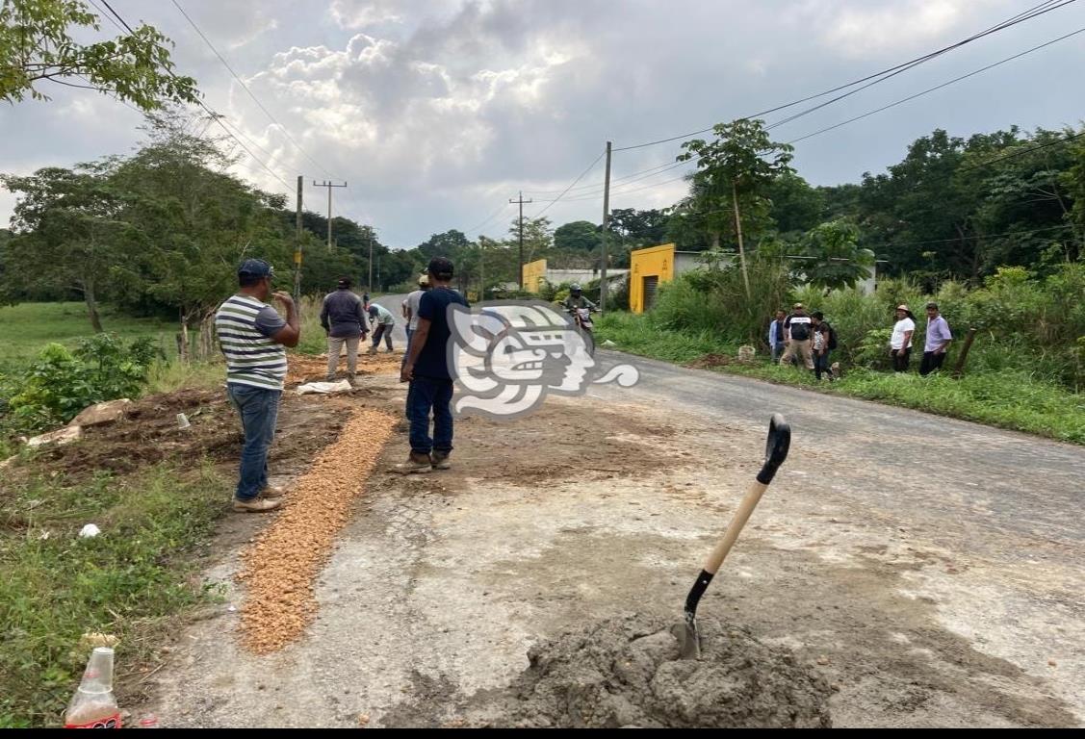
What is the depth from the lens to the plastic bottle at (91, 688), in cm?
246.7
